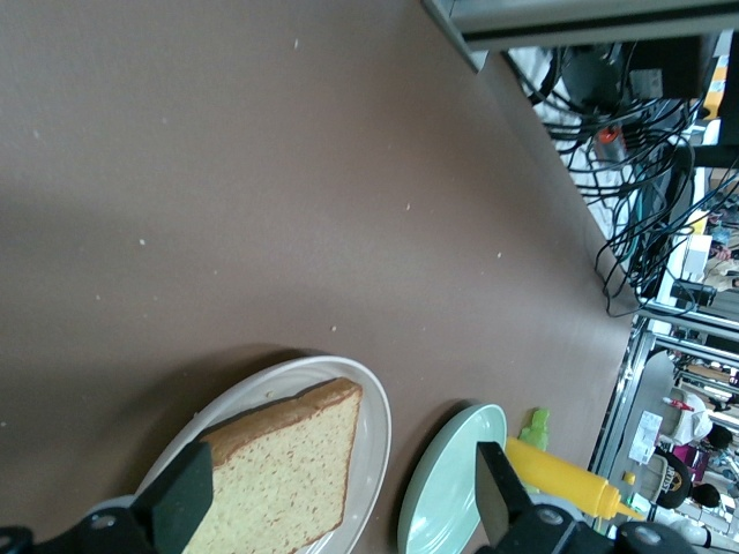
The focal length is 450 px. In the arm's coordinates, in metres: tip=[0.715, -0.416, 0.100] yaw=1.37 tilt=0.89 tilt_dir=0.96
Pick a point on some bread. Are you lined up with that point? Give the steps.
Bread: at (281, 458)
Going straight down, the gripper lands at: (200, 354)
Error right in the picture ≈ 0.023 m
Error up in the picture ≈ -0.072 m
Picture right, in the arm's axes = (cos(yaw), sin(yaw)) = (cos(1.37), sin(1.37)) = (0.199, 0.980)
Picture up, in the arm's axes = (-sin(yaw), cos(yaw)) = (-0.980, 0.199)
Move = error right · picture right + error up · picture up = 0.023 · (0.199, 0.980) + (-0.072) · (-0.980, 0.199) = (0.075, 0.008) m
New position = tip + move = (0.715, -0.416) + (0.075, 0.008) = (0.790, -0.408) m
Distance to move = √(0.075² + 0.008²) = 0.075 m
Lined up (within 0.02 m)? 0.075 ≥ 0.02, so no
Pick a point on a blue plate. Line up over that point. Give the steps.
Blue plate: at (440, 518)
Going straight down, the gripper lands at: (200, 354)
Error right in the picture ≈ 0.229 m
Error up in the picture ≈ -0.330 m
Picture right, in the arm's axes = (cos(yaw), sin(yaw)) = (cos(1.37), sin(1.37)) = (0.199, 0.980)
Picture up, in the arm's axes = (-sin(yaw), cos(yaw)) = (-0.980, 0.199)
Move = error right · picture right + error up · picture up = 0.229 · (0.199, 0.980) + (-0.330) · (-0.980, 0.199) = (0.369, 0.159) m
New position = tip + move = (0.715, -0.416) + (0.369, 0.159) = (1.084, -0.257) m
Distance to move = √(0.369² + 0.159²) = 0.402 m
Lined up to begin with (within 0.02 m)? 0.402 ≥ 0.02, so no
